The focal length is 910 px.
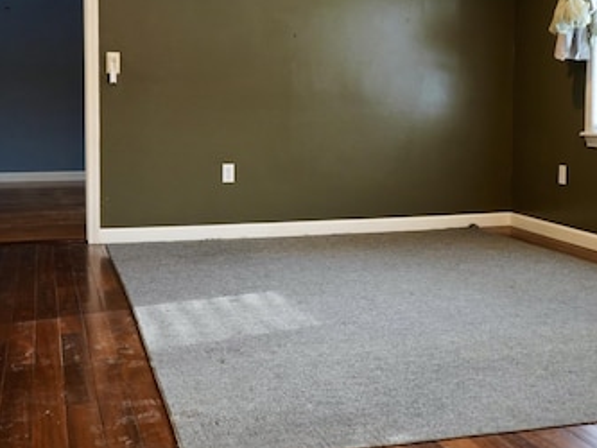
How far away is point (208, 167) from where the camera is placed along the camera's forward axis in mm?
5715

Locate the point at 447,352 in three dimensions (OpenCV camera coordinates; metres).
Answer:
(0.52, 0.44, 3.13)

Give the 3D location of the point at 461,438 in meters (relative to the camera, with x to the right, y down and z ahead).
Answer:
(0.42, 0.55, 2.35)

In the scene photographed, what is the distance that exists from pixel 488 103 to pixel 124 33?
2438mm

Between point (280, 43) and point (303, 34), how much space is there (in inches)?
6.5

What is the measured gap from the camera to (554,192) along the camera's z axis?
5634 mm

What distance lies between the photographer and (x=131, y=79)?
18.2ft

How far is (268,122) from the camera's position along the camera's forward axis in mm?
5780

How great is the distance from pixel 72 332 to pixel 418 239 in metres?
2.70

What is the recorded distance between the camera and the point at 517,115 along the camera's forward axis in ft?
19.9

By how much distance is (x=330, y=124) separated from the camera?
5874 millimetres

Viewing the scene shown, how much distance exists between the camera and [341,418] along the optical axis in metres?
2.51

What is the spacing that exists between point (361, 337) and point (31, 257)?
98.7 inches

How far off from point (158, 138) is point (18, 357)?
8.71 ft

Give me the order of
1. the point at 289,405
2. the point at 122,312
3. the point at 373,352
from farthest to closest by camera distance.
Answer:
the point at 122,312 > the point at 373,352 > the point at 289,405

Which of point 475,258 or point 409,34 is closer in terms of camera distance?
point 475,258

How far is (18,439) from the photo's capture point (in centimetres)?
241

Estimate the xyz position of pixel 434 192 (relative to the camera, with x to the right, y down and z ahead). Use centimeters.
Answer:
(93, -21, 609)

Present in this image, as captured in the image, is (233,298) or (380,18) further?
(380,18)

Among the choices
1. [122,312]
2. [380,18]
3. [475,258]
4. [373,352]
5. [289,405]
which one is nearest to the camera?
[289,405]

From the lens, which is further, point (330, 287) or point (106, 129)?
point (106, 129)

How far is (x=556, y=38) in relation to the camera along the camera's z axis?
5.44m

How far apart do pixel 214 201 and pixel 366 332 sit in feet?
8.30
